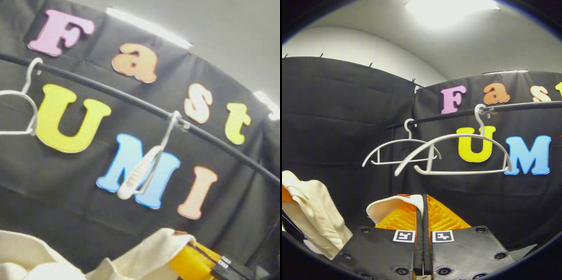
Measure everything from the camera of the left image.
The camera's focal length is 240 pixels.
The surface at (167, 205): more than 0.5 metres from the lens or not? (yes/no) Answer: yes
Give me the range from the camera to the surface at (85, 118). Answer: 1.115 metres
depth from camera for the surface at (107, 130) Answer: 1.147 metres
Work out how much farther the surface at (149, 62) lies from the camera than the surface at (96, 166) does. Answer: 0.183 metres
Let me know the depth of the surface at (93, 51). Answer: 1.211 metres
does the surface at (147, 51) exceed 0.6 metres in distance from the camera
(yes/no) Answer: yes
